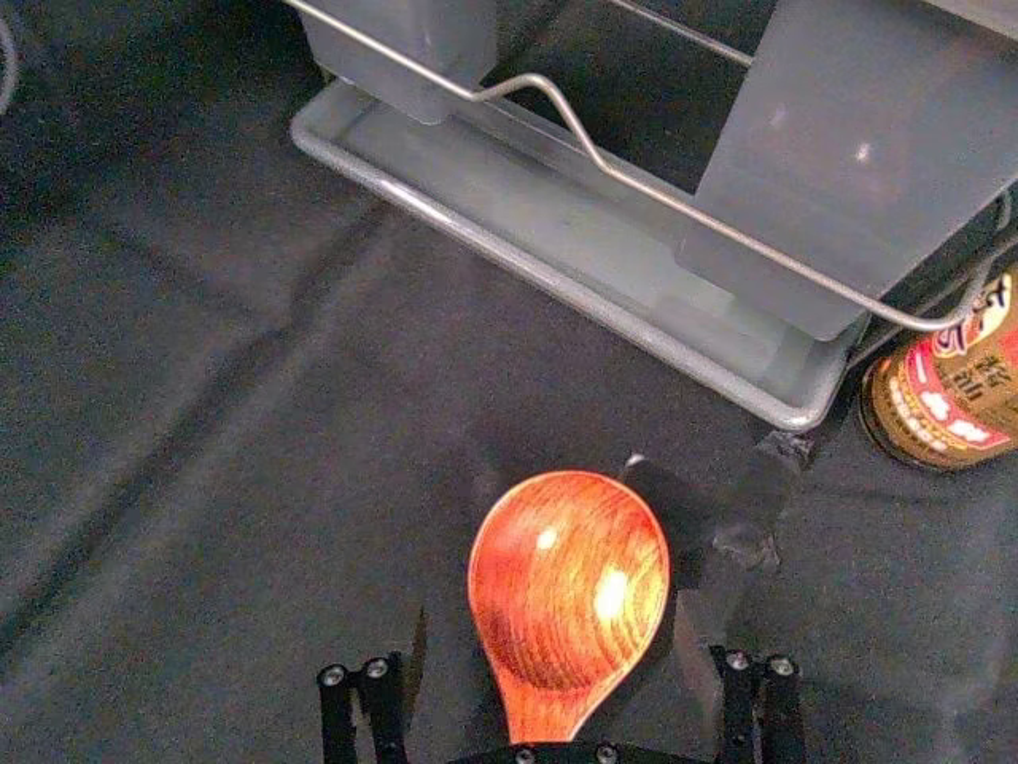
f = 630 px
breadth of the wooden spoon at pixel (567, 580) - 6.2 cm
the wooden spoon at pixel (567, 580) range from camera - 19.9 cm
